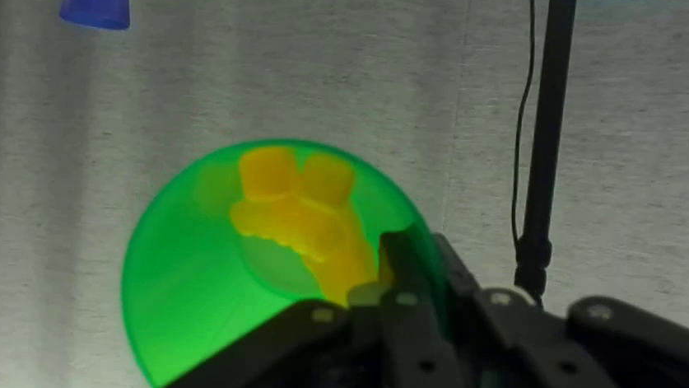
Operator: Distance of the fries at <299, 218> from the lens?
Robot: Approximately 7.0 inches
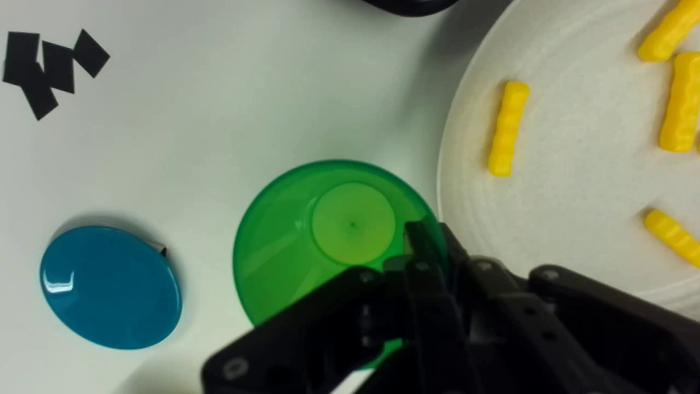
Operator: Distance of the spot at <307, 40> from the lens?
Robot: Approximately 8.9 inches
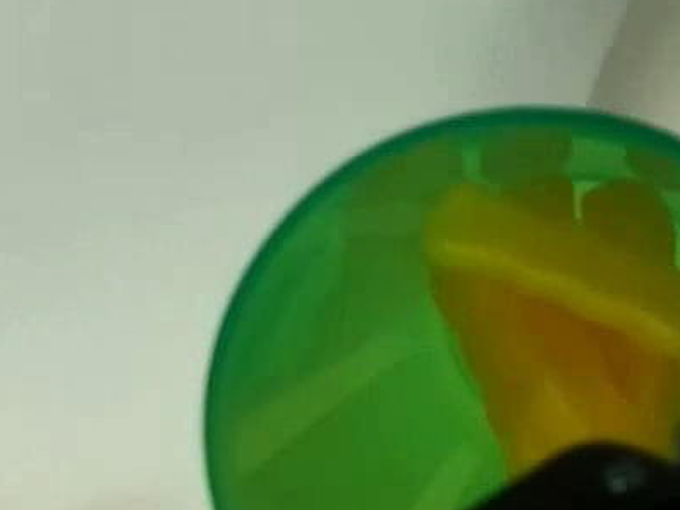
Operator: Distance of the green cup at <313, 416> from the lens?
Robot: Approximately 7.4 inches
